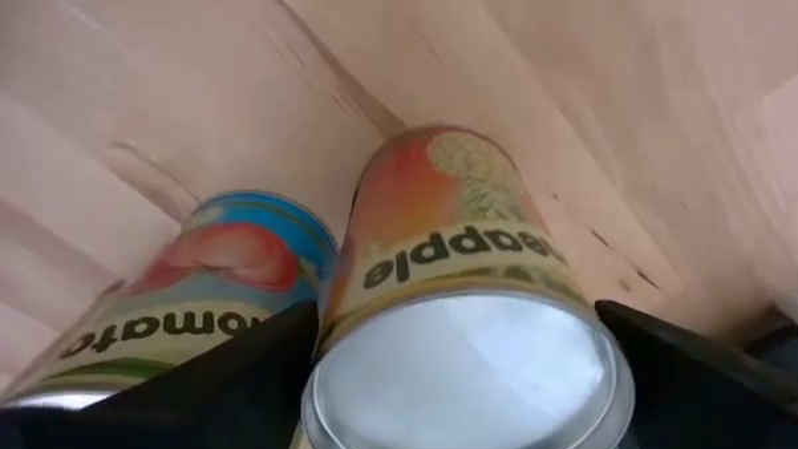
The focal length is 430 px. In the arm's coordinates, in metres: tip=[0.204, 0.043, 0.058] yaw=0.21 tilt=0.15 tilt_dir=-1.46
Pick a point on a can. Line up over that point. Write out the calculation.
Can: at (470, 384)
Going straight down, the gripper lands at: (462, 314)
Gap right in the image ≈ 0.000 m
Gap up in the image ≈ 0.000 m
Image right, in the arm's axes = (cos(yaw), sin(yaw)) = (cos(0.21), sin(0.21)) = (0.978, 0.208)
Image up, in the arm's axes = (-sin(yaw), cos(yaw)) = (-0.208, 0.978)
Move = gap right × image right + gap up × image up = 0.000 × (0.978, 0.208) + 0.000 × (-0.208, 0.978) = (0.000, 0.000) m
New position = tip + move = (0.204, 0.043) + (0.000, 0.000) = (0.204, 0.043) m
Length of the move = √(0.000² + 0.000²) = 0.000 m
Lined up to begin with (within 0.02 m)? 0.000 < 0.02, so yes
